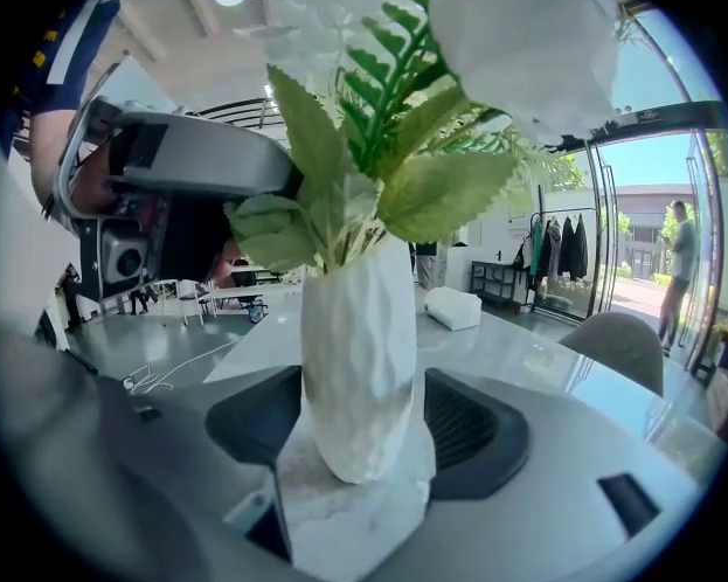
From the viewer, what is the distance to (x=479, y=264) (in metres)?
2.43

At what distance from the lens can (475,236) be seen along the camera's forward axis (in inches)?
103.57

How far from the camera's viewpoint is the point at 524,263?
1.78m

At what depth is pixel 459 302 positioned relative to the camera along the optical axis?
339 mm

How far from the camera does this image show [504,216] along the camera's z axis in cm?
209.5

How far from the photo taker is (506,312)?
2.01 meters

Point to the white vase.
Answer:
(359,339)
